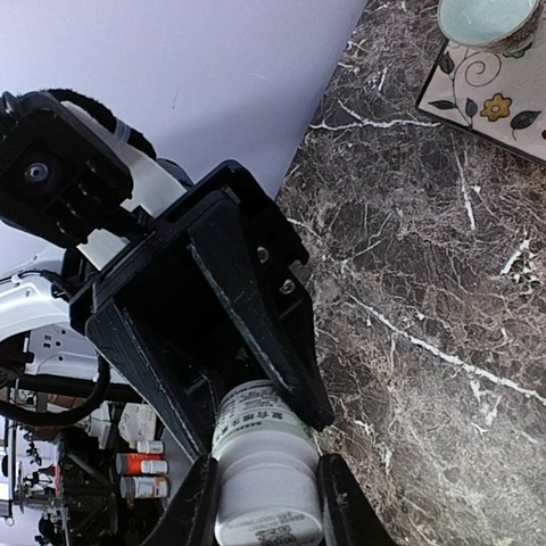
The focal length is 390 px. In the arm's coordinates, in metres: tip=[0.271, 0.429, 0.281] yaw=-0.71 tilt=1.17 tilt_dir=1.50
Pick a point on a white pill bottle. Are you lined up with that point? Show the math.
White pill bottle: pixel (264, 448)
Where the gripper would land if it went straight down: (269, 471)
Gap right in the picture ≈ 0.006 m
Gap up in the picture ≈ 0.007 m
Picture right, in the arm's axes = (cos(yaw), sin(yaw)) = (cos(-0.71), sin(-0.71)) = (0.758, -0.652)
Picture up, in the arm's axes = (-sin(yaw), cos(yaw)) = (0.652, 0.758)
Move = gap right × picture right + gap up × picture up = 0.006 × (0.758, -0.652) + 0.007 × (0.652, 0.758) = (0.009, 0.001) m
New position = tip + move = (0.271, 0.429) + (0.009, 0.001) = (0.280, 0.430) m
Length of the move = √(0.009² + 0.001²) = 0.009 m
Lined up (within 0.02 m)? 0.009 < 0.02, so yes
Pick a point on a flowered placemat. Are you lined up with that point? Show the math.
Flowered placemat: pixel (532, 101)
Where the gripper would land if it went straight down: (269, 471)
Gap right in the picture ≈ 0.065 m
Gap up in the picture ≈ 0.267 m
Picture right, in the arm's axes = (cos(yaw), sin(yaw)) = (cos(-0.71), sin(-0.71)) = (0.758, -0.652)
Picture up, in the arm's axes = (-sin(yaw), cos(yaw)) = (0.652, 0.758)
Move = gap right × picture right + gap up × picture up = 0.065 × (0.758, -0.652) + 0.267 × (0.652, 0.758) = (0.223, 0.160) m
New position = tip + move = (0.271, 0.429) + (0.223, 0.160) = (0.494, 0.589) m
Length of the move = √(0.223² + 0.160²) = 0.274 m
Lined up (within 0.02 m)? 0.274 ≥ 0.02, so no
